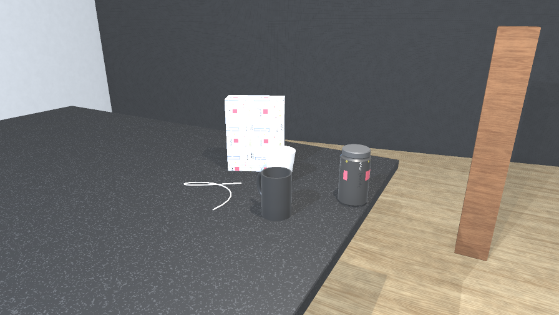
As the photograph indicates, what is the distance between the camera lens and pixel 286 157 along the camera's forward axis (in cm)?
94.4

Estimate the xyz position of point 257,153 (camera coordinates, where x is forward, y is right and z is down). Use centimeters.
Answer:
(104.7, -6.2, -1.1)

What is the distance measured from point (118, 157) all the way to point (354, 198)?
0.761 m

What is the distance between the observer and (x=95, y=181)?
99.9 cm

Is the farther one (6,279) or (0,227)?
(0,227)

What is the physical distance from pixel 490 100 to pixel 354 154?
1.292 m

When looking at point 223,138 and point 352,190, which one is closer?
point 352,190

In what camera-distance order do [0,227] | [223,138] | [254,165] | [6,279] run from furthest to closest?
1. [223,138]
2. [254,165]
3. [0,227]
4. [6,279]

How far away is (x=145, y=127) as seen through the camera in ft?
4.941

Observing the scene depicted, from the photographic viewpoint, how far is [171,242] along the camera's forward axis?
727 mm

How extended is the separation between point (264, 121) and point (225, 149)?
28.1cm

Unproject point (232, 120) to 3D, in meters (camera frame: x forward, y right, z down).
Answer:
(1.018, -0.129, -0.100)

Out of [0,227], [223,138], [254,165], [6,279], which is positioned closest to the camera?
[6,279]

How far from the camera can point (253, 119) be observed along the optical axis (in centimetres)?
101.3

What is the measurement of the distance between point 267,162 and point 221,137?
453 mm

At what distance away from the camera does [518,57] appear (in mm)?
1663

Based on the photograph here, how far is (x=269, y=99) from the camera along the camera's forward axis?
999 millimetres

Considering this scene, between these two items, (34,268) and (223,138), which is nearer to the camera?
(34,268)

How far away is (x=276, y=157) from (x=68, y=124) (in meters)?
1.069

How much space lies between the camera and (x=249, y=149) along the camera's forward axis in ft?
3.423

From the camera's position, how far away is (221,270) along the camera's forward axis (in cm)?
64.4

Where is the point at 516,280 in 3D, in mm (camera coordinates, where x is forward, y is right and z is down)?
(1860, 1186, 617)

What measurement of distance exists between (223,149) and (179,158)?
0.511ft
